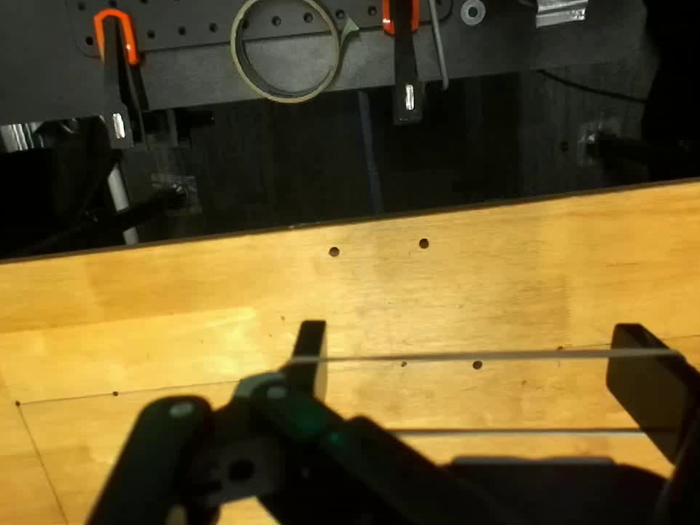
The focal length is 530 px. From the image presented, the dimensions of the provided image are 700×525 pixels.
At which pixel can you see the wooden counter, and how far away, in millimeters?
(147, 313), 504 millimeters

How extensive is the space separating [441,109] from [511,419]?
0.874 meters

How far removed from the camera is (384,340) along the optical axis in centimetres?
49.6

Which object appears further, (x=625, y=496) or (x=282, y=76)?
(x=282, y=76)

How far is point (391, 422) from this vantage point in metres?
0.529

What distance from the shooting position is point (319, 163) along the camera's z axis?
129.0 centimetres

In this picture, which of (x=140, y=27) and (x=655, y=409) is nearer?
(x=655, y=409)

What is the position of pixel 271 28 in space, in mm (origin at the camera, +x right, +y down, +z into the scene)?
(-61, -182, 420)

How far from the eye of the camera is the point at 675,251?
449mm

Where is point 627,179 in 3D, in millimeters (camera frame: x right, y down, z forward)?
(640, -191, 1213)

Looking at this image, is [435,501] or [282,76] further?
[282,76]

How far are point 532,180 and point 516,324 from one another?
2.851ft

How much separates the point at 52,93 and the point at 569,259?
17.97 inches

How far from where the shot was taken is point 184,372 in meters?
0.523

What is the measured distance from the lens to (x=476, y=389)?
510 mm

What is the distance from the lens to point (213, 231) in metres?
1.369

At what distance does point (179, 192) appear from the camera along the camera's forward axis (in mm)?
1342

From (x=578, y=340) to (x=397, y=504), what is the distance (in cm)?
45.5

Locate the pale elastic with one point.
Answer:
[513,354]
